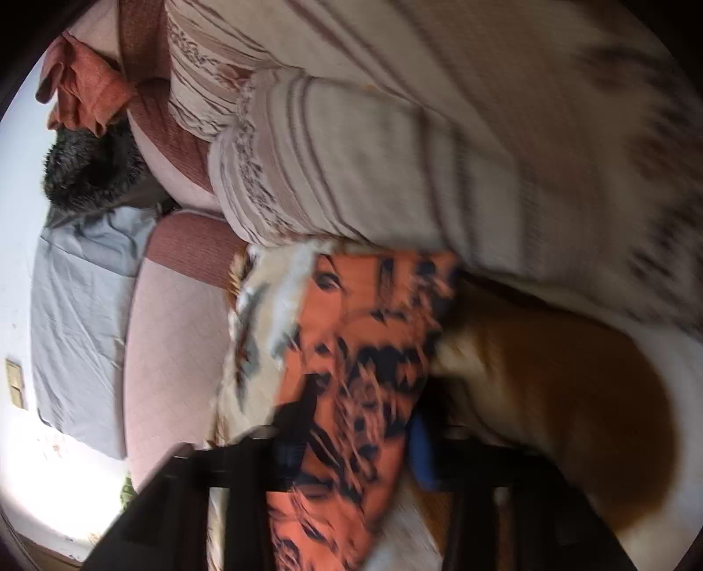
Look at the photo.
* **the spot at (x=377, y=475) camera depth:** 7.1 cm.
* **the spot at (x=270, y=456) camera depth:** 6.8 cm.
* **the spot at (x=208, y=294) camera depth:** 35.9 cm.
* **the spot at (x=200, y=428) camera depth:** 36.9 cm.
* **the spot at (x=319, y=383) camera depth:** 8.3 cm.
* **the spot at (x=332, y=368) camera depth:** 8.3 cm.
